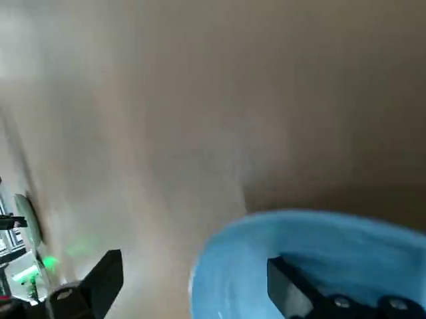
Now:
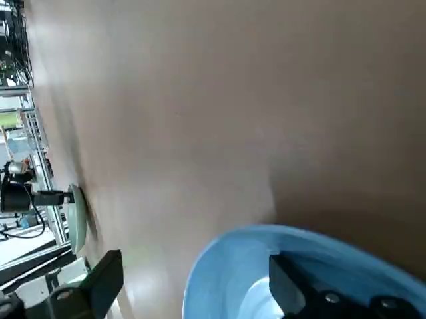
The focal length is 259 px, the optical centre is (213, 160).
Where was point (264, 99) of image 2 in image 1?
[109, 49]
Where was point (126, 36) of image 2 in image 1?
[41, 17]
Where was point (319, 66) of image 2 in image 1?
[123, 25]
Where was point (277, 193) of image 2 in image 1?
[124, 108]
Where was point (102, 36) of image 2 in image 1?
[24, 19]
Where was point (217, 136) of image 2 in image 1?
[96, 81]
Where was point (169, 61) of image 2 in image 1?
[67, 33]
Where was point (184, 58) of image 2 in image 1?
[73, 30]
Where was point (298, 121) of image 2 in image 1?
[122, 59]
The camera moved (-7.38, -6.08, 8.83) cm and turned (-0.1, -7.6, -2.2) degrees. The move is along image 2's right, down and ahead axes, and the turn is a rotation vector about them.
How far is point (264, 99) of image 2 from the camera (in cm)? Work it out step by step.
Match in image 1: (109, 49)
Lens distortion: small
Corrected for the turn = (109, 49) rotated by (0.1, 7.6, 2.2) degrees = (151, 50)
Shift in x = 151 − 264 = -113 px
Pixels from centre = 151 − 213 = -62 px
Depth = (focal length × move right − pixels from centre × move ahead) ÷ shift = (259 × (-7.38) − (-62) × 8.83) ÷ (-113) = (-1911.42 − (-547.46)) ÷ (-113) = -1363.96 ÷ (-113) = 12.1 cm
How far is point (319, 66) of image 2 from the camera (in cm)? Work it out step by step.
Match in image 1: (123, 25)
Lens distortion: small
Corrected for the turn = (123, 25) rotated by (0.1, 7.6, 2.2) degrees = (165, 27)
Shift in x = 165 − 319 = -154 px
Pixels from centre = 165 − 213 = -48 px
Depth = (focal length × move right − pixels from centre × move ahead) ÷ shift = (259 × (-7.38) − (-48) × 8.83) ÷ (-154) = (-1911.42 − (-423.84)) ÷ (-154) = -1487.58 ÷ (-154) = 9.7 cm
